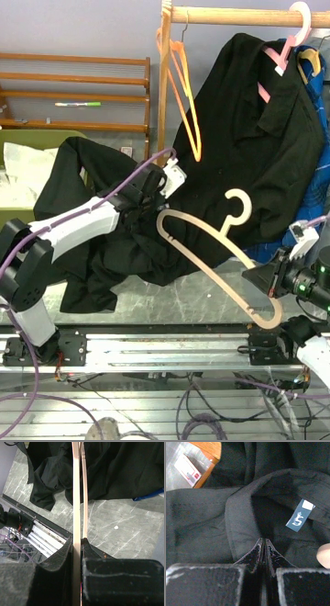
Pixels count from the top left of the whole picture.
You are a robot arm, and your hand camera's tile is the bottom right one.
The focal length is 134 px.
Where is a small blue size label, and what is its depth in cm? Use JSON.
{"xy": [300, 516], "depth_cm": 15.4}
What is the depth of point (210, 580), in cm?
3.2
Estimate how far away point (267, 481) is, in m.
0.148
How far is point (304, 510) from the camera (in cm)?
15.1
